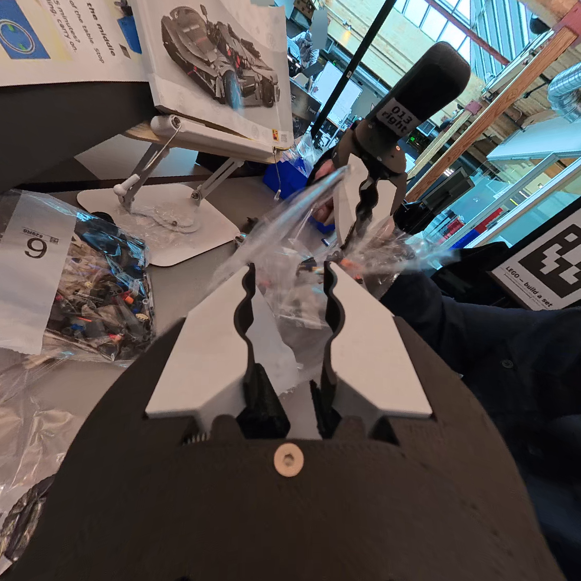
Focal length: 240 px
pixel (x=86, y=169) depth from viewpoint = 15 in
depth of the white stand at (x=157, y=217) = 16 in
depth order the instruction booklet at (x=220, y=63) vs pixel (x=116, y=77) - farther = the instruction booklet at (x=220, y=63)
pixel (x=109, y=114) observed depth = 8 in
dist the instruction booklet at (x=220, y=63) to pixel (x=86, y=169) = 11 in
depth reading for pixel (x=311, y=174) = 13 in
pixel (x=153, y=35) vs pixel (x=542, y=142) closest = pixel (x=153, y=35)
